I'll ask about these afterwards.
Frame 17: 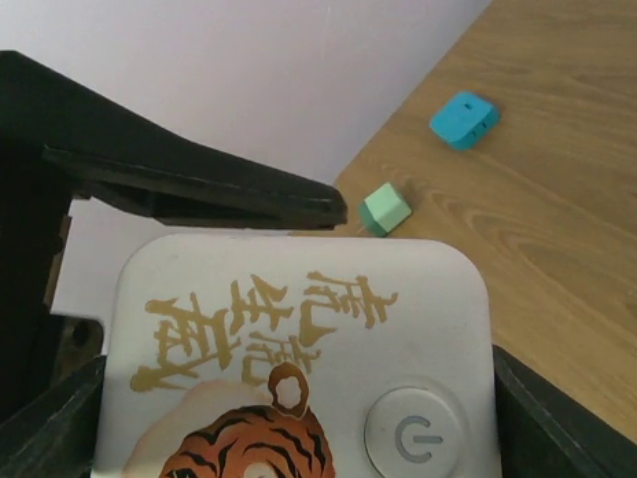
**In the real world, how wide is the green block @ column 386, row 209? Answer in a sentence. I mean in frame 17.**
The true width of the green block @ column 386, row 209 is 0.048m.

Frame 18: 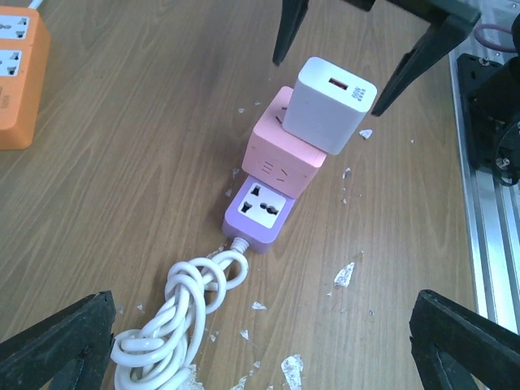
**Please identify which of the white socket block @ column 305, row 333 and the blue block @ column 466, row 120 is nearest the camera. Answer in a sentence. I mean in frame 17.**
When the white socket block @ column 305, row 333 and the blue block @ column 466, row 120 are compared by distance to the camera, the closer is the white socket block.

